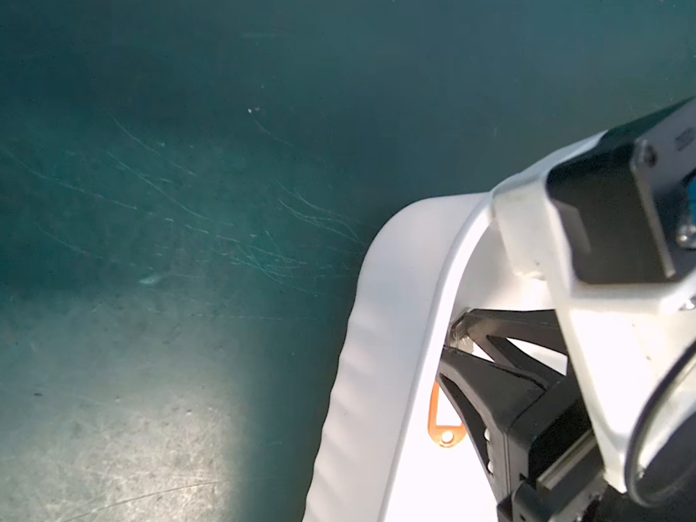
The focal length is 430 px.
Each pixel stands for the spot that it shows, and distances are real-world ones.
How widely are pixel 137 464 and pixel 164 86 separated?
0.398ft

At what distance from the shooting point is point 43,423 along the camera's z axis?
138mm

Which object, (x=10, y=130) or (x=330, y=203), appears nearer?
(x=10, y=130)

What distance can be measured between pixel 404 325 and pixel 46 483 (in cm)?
12.7

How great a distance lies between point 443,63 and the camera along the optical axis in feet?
0.639

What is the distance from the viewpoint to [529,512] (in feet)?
0.429

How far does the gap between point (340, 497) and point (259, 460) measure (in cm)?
3.9

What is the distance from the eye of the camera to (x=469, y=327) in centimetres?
21.0

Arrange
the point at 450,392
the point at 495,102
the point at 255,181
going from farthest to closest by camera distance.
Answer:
the point at 495,102 > the point at 450,392 > the point at 255,181

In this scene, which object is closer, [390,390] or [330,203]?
[390,390]

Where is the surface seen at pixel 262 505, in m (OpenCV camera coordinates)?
(-0.037, 0.101, 0.184)

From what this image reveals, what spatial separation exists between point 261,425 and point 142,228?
8.7 cm

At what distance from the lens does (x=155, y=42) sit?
0.452ft

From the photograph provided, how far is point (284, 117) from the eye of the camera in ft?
0.532

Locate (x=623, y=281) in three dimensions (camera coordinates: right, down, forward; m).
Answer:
(0.070, 0.005, 0.104)

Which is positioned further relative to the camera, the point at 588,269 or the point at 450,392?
the point at 450,392

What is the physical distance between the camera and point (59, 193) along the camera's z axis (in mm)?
131

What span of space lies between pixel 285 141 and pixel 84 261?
0.076 metres

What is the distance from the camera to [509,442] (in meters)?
0.146

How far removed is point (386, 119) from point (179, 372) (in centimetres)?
12.4

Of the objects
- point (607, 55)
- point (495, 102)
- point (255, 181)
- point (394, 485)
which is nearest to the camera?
point (394, 485)

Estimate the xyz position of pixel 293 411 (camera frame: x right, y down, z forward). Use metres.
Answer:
(-0.023, 0.062, 0.185)

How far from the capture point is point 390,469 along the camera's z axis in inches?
5.39
